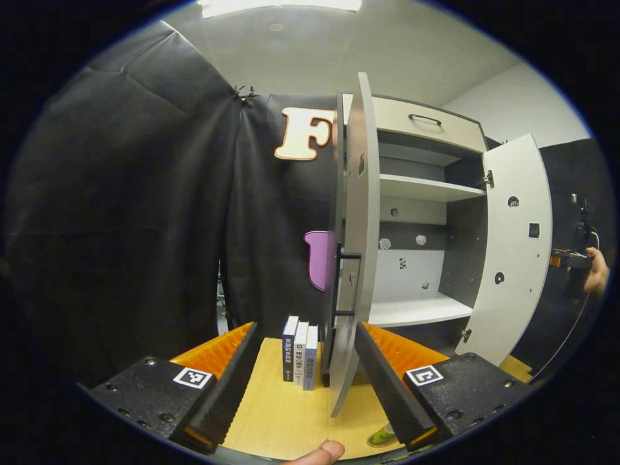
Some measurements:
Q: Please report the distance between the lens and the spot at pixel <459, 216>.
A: 0.65 m
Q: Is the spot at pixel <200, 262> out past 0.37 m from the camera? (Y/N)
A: Y
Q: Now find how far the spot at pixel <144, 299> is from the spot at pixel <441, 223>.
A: 1.05 m
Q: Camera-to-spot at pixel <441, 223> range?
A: 0.74 m
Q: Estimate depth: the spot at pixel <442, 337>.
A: 0.58 m
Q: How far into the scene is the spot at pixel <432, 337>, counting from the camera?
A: 0.61 m
